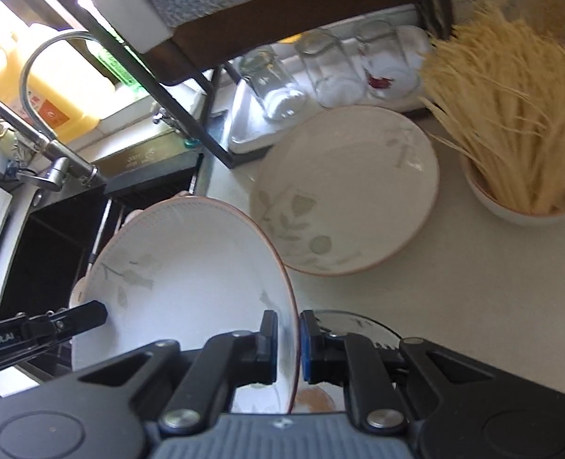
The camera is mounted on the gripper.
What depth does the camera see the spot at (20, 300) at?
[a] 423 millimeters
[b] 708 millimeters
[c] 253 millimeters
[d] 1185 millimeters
[b] 708 millimeters
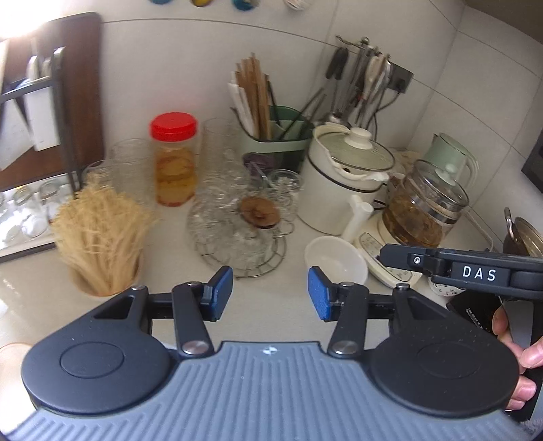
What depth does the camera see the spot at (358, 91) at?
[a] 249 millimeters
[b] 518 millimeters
[b] 518 millimeters
